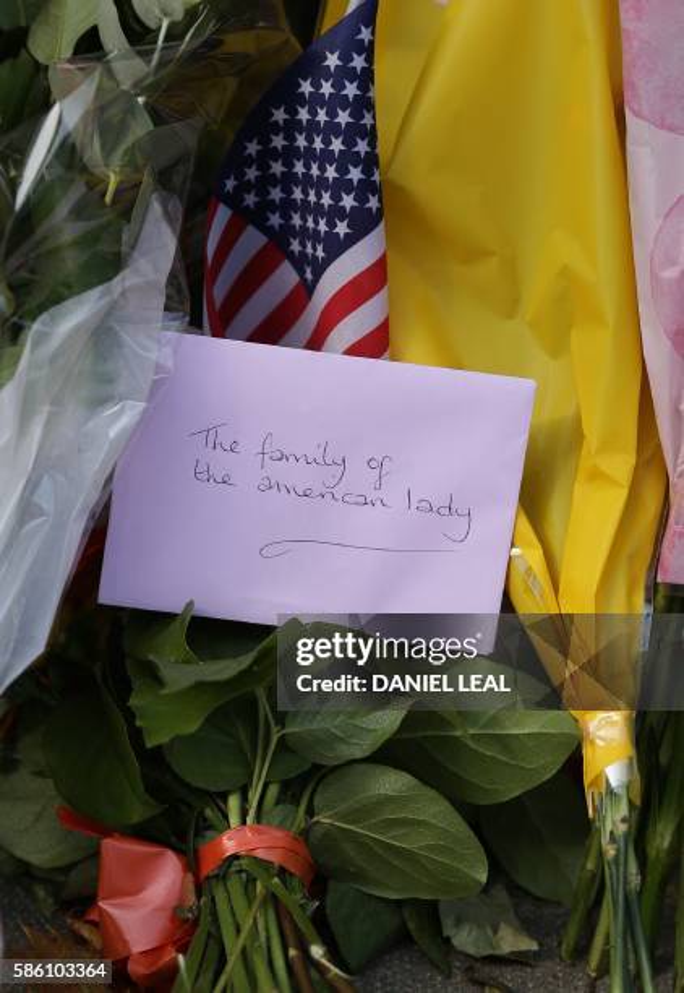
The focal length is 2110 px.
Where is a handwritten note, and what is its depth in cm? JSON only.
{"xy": [315, 485], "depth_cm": 88.5}
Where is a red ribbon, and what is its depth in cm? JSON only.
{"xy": [167, 888], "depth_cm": 84.2}
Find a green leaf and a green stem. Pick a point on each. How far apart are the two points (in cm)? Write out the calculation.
Green leaf: at (483, 750), depth ≈ 86.8 cm
Green stem: at (584, 894), depth ≈ 87.8 cm
Offset across the image ≈ 7.5 cm
Depth offset = 87.8 - 86.8 = 1.0 cm
Distance = sqrt(offset across the image^2 + depth offset^2) = sqrt(7.5^2 + 1.0^2) = 7.6 cm
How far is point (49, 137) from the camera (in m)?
0.815
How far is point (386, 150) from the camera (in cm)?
93.2
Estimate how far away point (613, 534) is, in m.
0.899
